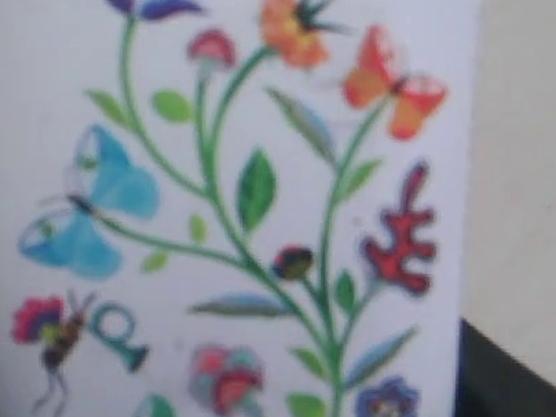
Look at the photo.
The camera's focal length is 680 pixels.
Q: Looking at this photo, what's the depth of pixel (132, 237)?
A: I'd estimate 6.7 centimeters.
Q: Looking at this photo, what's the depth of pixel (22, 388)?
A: I'd estimate 7.3 centimeters.
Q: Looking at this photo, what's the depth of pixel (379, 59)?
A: I'd estimate 6.5 centimeters.
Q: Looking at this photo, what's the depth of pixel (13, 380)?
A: I'd estimate 7.3 centimeters.
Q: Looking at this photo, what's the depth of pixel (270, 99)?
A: I'd estimate 6.5 centimeters.
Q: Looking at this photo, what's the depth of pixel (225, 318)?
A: I'd estimate 7.1 centimeters.
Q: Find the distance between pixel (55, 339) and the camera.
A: Close to 7.0 centimeters.
